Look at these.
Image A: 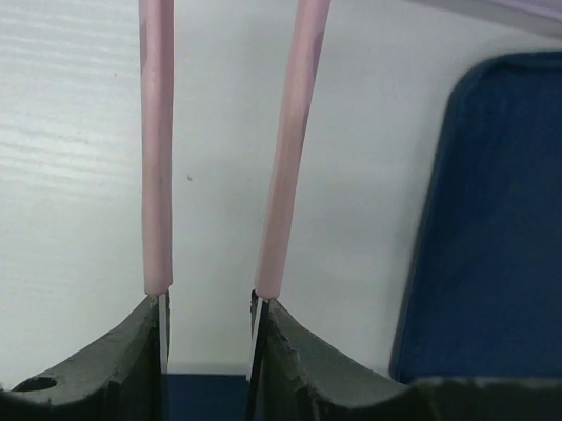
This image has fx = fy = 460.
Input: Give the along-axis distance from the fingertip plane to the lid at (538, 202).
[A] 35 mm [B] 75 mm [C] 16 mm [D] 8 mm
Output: B
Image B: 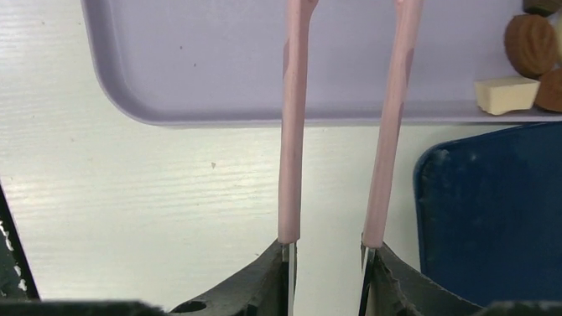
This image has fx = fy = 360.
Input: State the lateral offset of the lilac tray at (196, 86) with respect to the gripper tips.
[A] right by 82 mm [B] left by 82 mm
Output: B
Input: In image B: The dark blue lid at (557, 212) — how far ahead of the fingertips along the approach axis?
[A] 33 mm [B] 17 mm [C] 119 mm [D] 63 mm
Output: D
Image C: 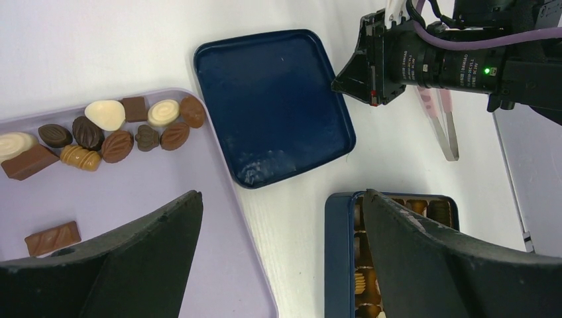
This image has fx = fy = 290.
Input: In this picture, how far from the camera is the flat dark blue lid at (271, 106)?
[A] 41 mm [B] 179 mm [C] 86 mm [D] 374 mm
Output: D
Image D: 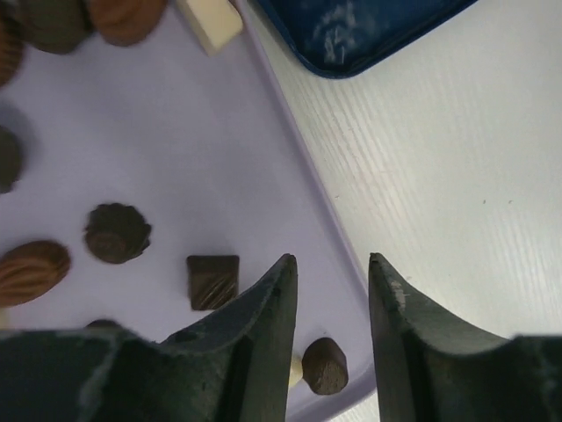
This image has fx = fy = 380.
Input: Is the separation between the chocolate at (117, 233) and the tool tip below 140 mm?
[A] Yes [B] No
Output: A
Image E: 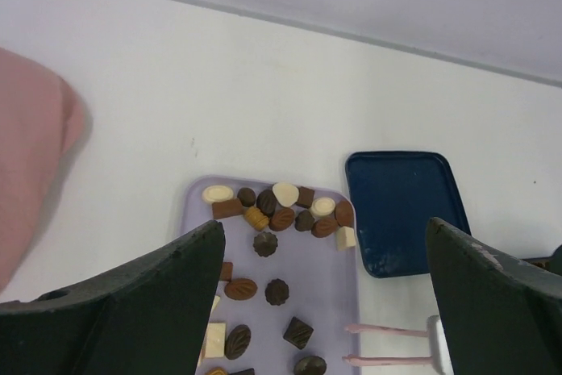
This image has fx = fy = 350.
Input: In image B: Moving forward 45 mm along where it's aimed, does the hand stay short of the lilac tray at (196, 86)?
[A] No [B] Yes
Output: B
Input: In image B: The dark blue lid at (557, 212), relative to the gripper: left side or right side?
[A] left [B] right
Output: B
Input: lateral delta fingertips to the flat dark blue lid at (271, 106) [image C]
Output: Left by 15 mm
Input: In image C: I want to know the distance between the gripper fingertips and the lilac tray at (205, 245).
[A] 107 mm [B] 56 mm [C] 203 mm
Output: C
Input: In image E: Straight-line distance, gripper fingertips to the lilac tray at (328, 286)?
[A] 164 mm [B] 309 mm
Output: B
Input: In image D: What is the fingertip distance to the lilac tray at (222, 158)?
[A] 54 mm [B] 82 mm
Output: B
